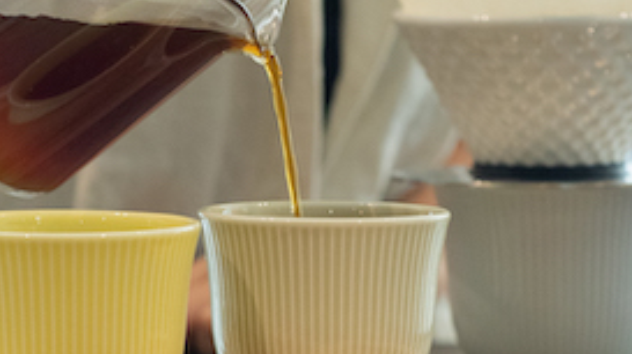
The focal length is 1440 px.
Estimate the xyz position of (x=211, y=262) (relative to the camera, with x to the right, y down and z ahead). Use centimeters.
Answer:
(-5, 4, 75)

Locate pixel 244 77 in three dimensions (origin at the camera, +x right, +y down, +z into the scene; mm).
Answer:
(-57, -79, 1140)

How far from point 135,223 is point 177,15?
0.14 m

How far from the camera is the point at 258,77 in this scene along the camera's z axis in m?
1.14

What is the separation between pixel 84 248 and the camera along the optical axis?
0.67 meters

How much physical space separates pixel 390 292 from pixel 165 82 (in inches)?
6.1

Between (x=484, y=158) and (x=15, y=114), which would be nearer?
(x=15, y=114)

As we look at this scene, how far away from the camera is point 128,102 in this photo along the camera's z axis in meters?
0.72

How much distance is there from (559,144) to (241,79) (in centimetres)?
35

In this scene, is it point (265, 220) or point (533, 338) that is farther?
point (533, 338)

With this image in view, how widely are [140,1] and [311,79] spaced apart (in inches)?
16.9

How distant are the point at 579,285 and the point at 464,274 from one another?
72mm

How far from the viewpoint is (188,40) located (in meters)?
0.70

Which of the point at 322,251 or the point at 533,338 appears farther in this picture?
the point at 533,338

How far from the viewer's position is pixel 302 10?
3.56 ft

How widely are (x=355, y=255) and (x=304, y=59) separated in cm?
40

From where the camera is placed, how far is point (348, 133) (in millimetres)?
1181

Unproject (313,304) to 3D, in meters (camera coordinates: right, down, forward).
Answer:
(0.00, 0.06, 0.72)

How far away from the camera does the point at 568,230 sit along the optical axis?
2.79ft

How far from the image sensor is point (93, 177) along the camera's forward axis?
3.62ft

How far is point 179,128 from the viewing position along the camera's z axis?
112cm
